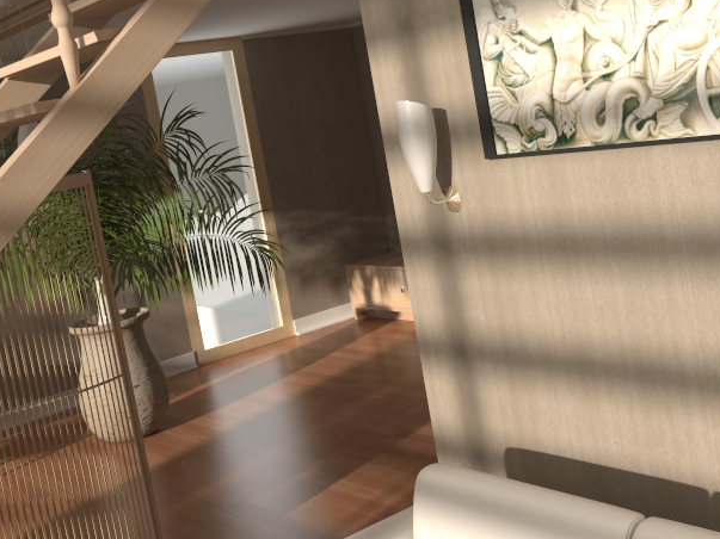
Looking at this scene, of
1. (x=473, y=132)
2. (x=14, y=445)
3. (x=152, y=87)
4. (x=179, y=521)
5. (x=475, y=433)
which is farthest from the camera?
(x=152, y=87)

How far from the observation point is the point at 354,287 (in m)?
8.64

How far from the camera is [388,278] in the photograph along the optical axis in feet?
27.0

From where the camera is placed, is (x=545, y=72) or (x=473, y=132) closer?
(x=545, y=72)

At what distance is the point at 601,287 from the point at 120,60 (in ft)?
4.63

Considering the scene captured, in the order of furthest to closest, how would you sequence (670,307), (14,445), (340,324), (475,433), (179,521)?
(340,324) → (14,445) → (179,521) → (475,433) → (670,307)

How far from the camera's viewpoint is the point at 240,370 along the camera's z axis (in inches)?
302

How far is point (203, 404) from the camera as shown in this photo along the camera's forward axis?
6.91 metres

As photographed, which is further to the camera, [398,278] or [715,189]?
[398,278]

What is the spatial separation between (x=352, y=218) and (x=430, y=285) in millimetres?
5554

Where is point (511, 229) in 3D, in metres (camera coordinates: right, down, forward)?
(0.43, -0.11, 2.97)

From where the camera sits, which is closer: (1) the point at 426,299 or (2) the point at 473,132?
(2) the point at 473,132

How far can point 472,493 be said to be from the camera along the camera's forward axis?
8.81ft

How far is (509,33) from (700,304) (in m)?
0.87

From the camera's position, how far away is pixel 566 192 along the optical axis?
9.07 ft

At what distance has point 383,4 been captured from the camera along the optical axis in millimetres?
3185

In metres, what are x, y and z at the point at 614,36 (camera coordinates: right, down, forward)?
(0.61, -0.56, 2.50)

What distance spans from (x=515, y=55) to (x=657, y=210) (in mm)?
579

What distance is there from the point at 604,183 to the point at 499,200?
40 centimetres

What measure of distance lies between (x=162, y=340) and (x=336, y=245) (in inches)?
66.2

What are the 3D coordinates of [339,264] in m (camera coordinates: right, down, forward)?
(-0.17, -0.05, 8.78)

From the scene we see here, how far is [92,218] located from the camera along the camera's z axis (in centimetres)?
401

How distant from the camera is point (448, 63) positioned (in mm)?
3016
